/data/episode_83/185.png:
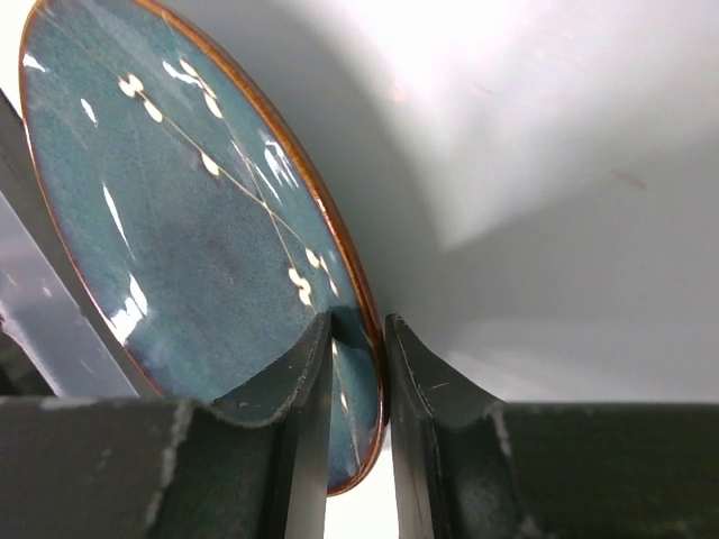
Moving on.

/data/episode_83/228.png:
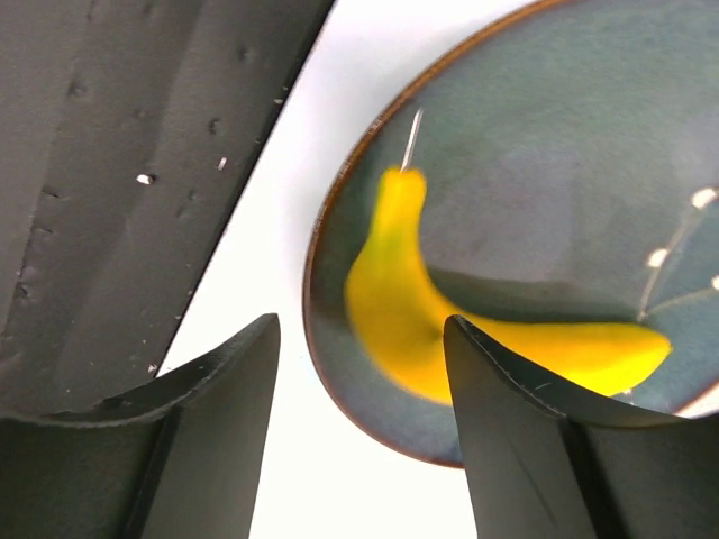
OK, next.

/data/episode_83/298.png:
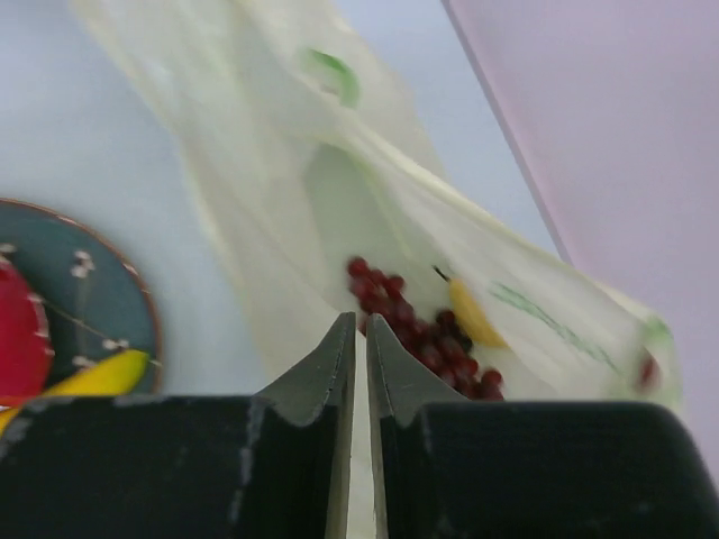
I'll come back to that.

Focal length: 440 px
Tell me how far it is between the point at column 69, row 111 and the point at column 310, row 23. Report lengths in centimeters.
About 24.0 cm.
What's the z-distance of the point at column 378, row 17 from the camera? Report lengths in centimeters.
About 50.6 cm.
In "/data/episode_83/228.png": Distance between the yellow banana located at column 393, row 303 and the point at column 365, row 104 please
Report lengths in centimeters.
About 7.2 cm.
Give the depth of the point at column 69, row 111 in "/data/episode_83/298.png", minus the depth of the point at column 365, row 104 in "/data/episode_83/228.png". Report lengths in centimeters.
18.8 cm.
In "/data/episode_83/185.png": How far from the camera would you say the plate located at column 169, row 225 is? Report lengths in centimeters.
About 20.5 cm.
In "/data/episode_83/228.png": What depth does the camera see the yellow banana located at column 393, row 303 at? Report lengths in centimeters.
About 16.6 cm.
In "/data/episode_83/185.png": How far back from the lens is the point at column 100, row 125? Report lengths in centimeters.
About 19.2 cm.
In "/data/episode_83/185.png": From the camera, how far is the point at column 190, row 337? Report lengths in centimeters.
About 24.1 cm.
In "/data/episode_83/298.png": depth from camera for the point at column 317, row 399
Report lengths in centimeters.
About 7.8 cm.
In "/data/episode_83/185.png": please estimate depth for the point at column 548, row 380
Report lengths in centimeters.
About 13.0 cm.
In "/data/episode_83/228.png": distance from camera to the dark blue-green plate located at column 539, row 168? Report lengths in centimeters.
About 16.3 cm.
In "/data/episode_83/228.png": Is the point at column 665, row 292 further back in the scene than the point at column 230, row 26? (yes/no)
Yes.
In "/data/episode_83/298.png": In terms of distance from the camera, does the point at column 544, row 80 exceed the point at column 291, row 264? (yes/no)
Yes.
